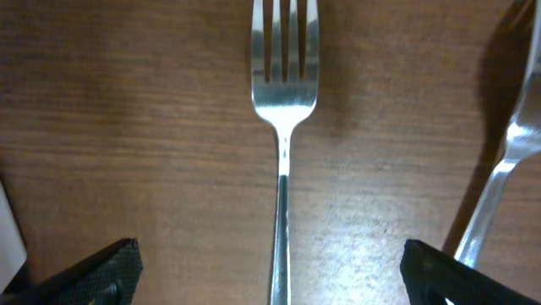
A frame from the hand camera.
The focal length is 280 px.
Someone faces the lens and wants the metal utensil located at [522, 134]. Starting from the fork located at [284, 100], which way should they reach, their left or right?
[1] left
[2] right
[1]
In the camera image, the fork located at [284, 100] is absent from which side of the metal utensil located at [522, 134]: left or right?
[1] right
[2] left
[1]
